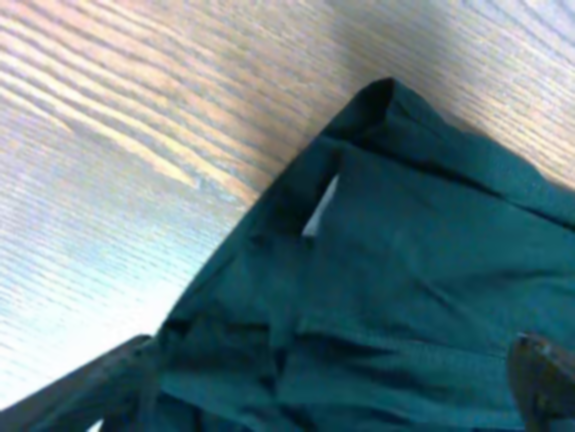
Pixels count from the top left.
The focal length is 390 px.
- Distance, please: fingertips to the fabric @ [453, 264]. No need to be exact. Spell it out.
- One hundred seventy-six millimetres
